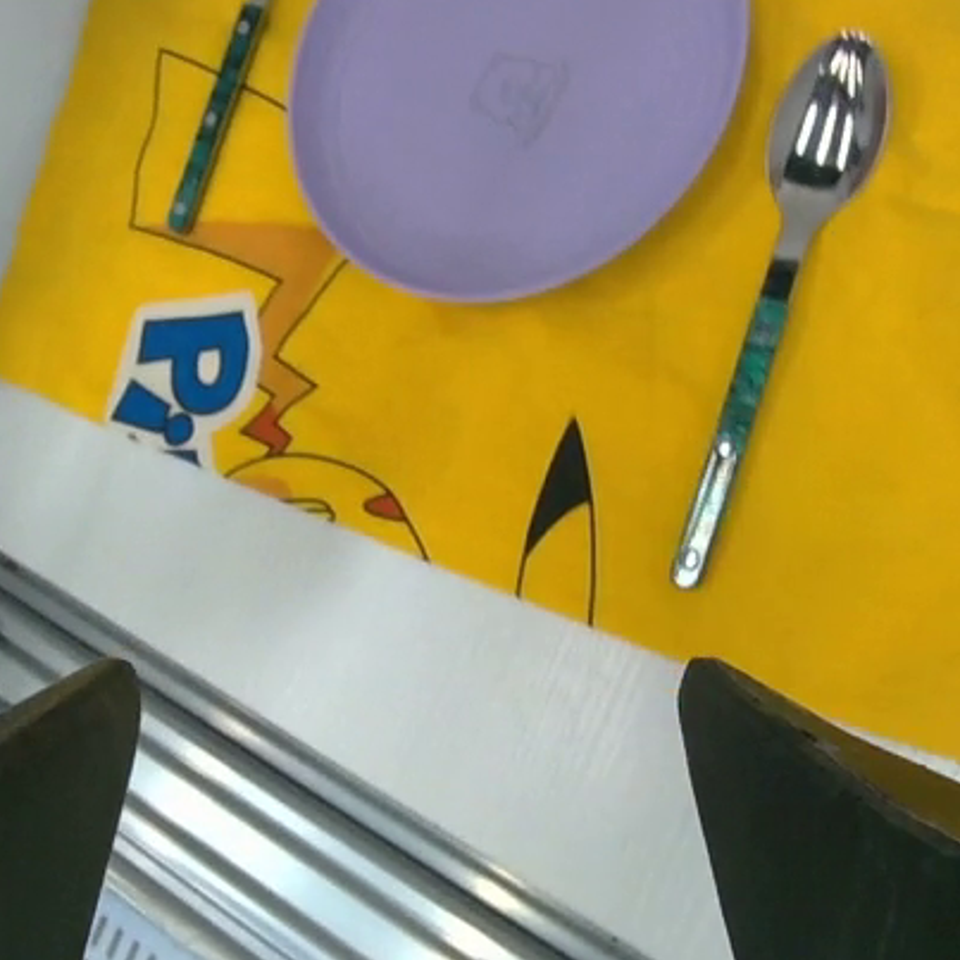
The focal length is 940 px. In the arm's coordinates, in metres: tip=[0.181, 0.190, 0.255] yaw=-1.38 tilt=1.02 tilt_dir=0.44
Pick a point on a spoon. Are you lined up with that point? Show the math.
Spoon: at (830, 117)
Going straight down, the gripper lands at: (640, 653)
Gap right in the picture ≈ 0.077 m
Gap up in the picture ≈ 0.197 m
Picture right, in the arm's axes = (cos(yaw), sin(yaw)) = (cos(-1.38), sin(-1.38)) = (0.190, -0.982)
Picture up, in the arm's axes = (-sin(yaw), cos(yaw)) = (0.982, 0.190)
Move = gap right * picture right + gap up * picture up = 0.077 * (0.190, -0.982) + 0.197 * (0.982, 0.190) = (0.208, -0.038) m
Target = tip + move = (0.181, 0.190) + (0.208, -0.038) = (0.389, 0.152) m
Distance to move = sqrt(0.208^2 + (-0.038)^2) = 0.211 m
Lined up (within 0.02 m)? 0.211 >= 0.02, so no
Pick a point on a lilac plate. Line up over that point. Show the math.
Lilac plate: at (496, 120)
Going straight down, the gripper lands at: (640, 653)
Gap right in the picture ≈ -0.057 m
Gap up in the picture ≈ 0.232 m
Picture right, in the arm's axes = (cos(yaw), sin(yaw)) = (cos(-1.38), sin(-1.38)) = (0.190, -0.982)
Picture up, in the arm's axes = (-sin(yaw), cos(yaw)) = (0.982, 0.190)
Move = gap right * picture right + gap up * picture up = -0.057 * (0.190, -0.982) + 0.232 * (0.982, 0.190) = (0.217, 0.100) m
Target = tip + move = (0.181, 0.190) + (0.217, 0.100) = (0.398, 0.290) m
Distance to move = sqrt(0.217^2 + 0.100^2) = 0.239 m
Lined up to begin with (within 0.02 m)? 0.239 >= 0.02, so no
